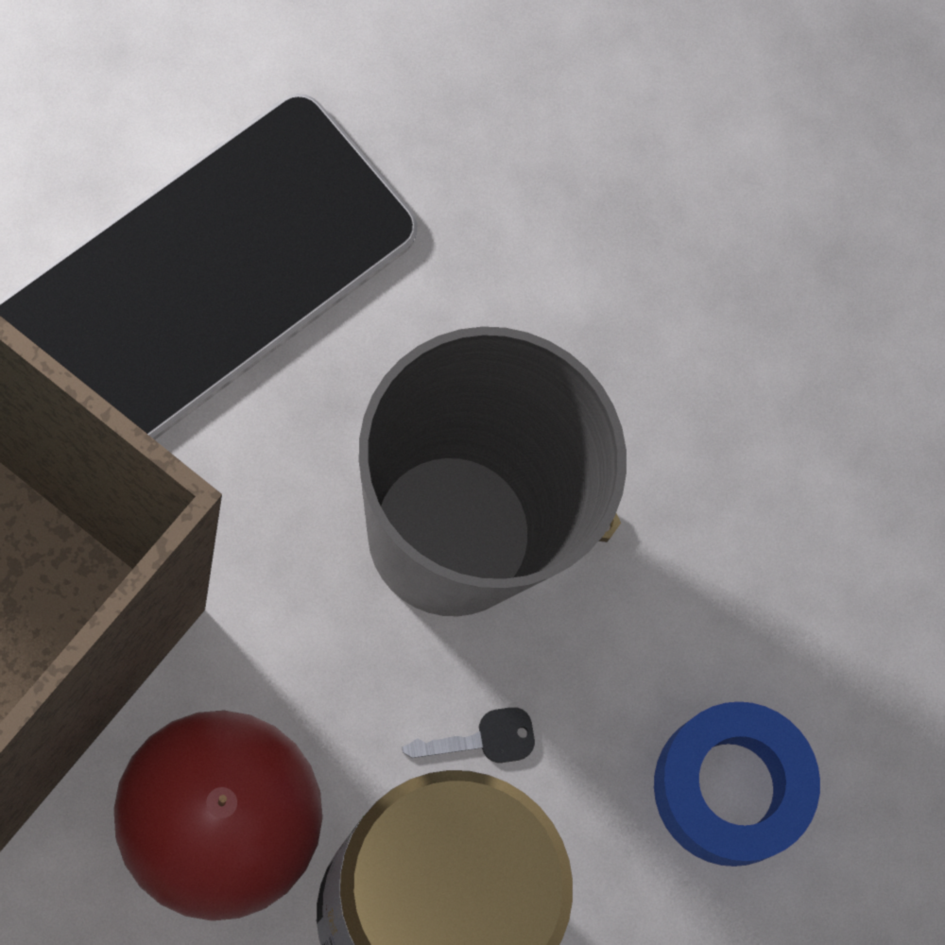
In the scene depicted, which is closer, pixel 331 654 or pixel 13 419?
pixel 13 419

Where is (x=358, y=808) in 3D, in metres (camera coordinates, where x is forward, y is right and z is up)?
(0.886, -0.041, -0.120)

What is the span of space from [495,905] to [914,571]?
249 millimetres

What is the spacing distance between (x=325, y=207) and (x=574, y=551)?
0.650 ft

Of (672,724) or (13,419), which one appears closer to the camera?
(13,419)

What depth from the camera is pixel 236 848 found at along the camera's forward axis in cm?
81.4

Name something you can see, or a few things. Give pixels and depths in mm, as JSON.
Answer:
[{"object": "key", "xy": [489, 738], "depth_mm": 896}, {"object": "phone", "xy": [216, 266], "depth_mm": 923}]

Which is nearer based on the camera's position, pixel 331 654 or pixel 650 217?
pixel 331 654

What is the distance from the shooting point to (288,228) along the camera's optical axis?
36.63 inches

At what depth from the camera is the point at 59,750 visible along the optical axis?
815 mm

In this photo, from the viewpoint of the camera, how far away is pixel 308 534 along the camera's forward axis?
0.910m

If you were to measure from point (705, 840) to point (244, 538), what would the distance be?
200 mm

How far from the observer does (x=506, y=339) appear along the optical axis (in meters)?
0.823

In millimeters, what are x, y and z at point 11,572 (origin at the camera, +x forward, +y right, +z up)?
(888, -166, -36)

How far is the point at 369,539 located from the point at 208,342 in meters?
0.099

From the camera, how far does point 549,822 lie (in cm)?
78.6

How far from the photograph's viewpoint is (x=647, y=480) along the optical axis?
93.2 centimetres

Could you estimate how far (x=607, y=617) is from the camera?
3.007ft
